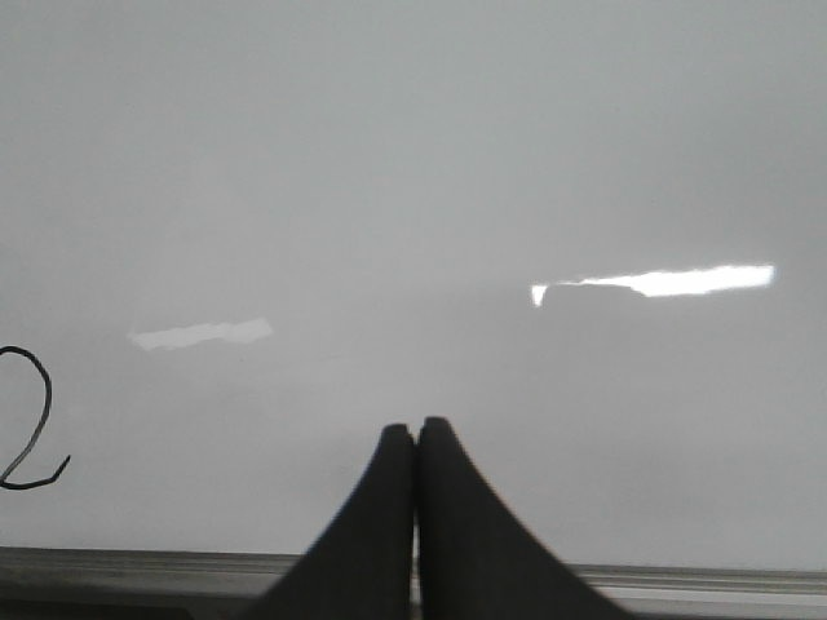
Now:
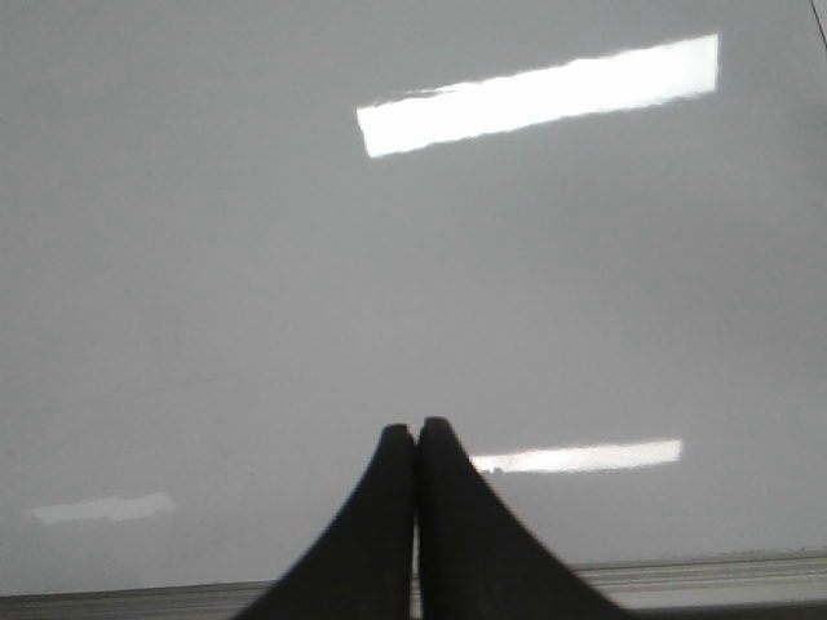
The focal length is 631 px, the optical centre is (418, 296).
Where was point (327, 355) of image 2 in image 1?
[450, 340]
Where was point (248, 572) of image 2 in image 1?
hidden
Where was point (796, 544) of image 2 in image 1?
out of view
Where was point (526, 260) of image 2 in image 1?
[687, 233]
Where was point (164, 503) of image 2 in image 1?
[295, 479]
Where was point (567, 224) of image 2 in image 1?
[744, 187]
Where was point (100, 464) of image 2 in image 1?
[228, 438]
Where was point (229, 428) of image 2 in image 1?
[351, 411]
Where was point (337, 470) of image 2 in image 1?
hidden
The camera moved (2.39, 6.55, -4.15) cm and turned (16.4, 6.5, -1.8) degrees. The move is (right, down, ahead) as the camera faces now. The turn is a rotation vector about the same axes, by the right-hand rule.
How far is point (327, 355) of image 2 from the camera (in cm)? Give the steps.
Match in image 1: (450, 340)
Lens distortion: small
With the camera's turn undone = (450, 340) rotated by (-16.4, -6.5, 1.8) degrees = (373, 531)
Parallax in y = 531 - 355 = 176 px
Pixels from centre = 531 - 296 = 235 px
Depth = (focal length × move down - pixels from centre × move ahead) / parallax = (631 × 6.55 - 235 × (-4.15)) / 176 = (4133.05 - (-975.25)) / 176 = 5108.3 / 176 = 29.0 cm
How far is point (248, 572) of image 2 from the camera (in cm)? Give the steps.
Match in image 1: hidden, so can't triangulate
Estimated depth ≈ 27.5 cm
